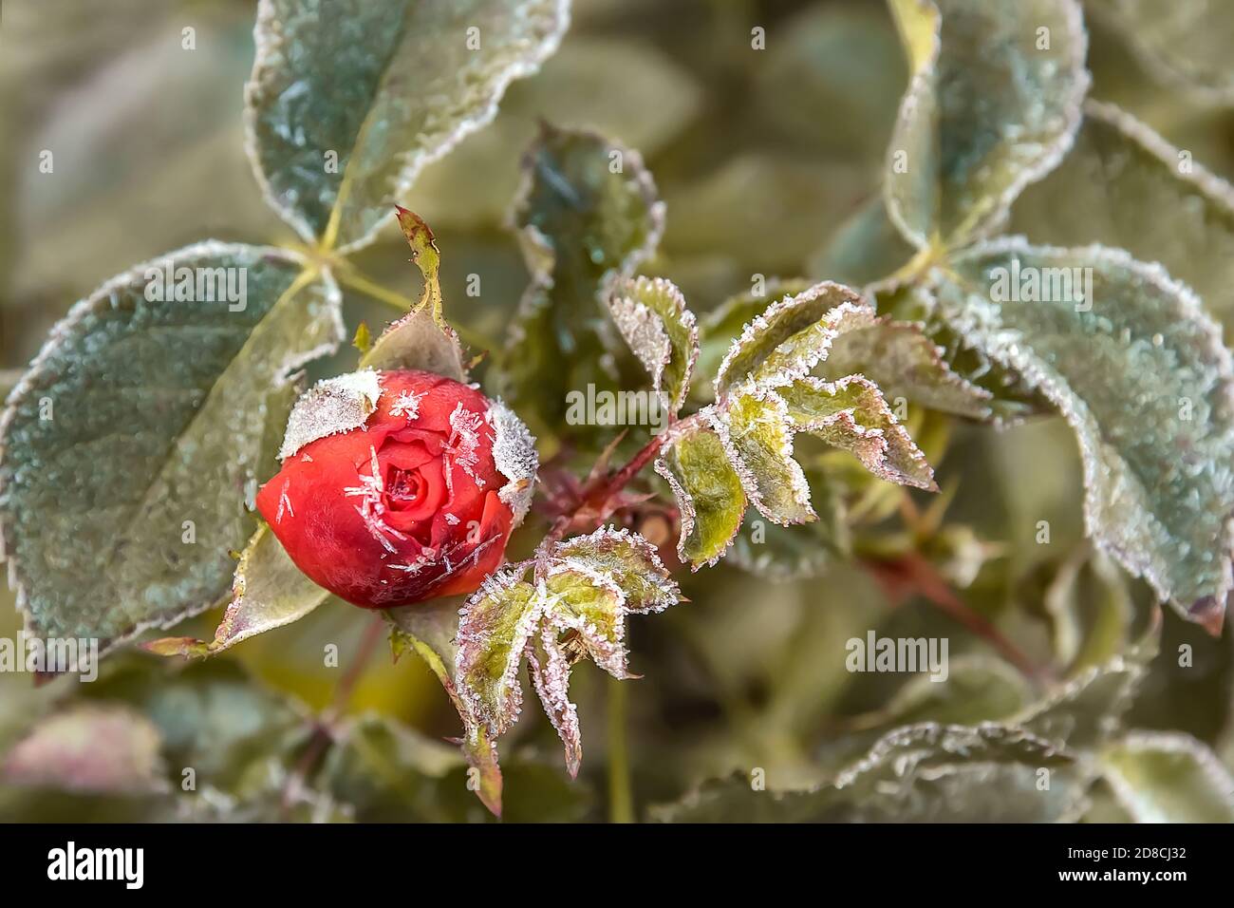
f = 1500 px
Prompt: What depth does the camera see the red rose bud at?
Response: 6.4 inches

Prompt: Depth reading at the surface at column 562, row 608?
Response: 6.8 inches

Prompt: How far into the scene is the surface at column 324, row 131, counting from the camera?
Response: 8.4 inches

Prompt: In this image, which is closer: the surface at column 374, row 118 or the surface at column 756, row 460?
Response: The surface at column 756, row 460

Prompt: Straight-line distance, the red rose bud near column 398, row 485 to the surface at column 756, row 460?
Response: 1.7 inches

